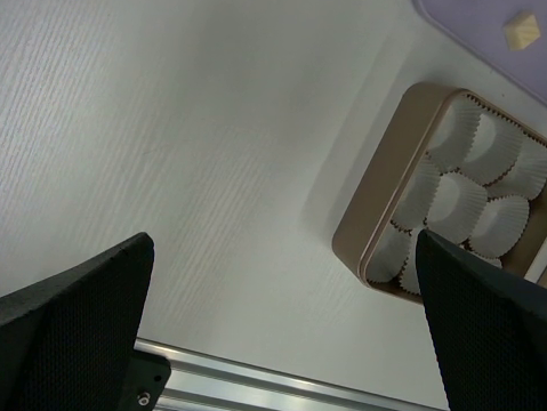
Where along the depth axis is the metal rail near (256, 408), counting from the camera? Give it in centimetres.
46.2 cm.
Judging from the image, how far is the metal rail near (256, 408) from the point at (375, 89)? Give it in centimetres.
33.3 cm.
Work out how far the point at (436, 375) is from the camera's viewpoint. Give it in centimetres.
53.2 cm.
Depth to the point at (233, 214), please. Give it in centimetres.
38.3 cm.
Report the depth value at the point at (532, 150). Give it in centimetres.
43.0 cm.
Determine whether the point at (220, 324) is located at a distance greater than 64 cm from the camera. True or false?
False.
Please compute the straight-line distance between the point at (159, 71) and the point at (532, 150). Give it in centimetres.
35.9 cm.
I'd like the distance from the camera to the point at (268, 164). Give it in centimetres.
37.8 cm.
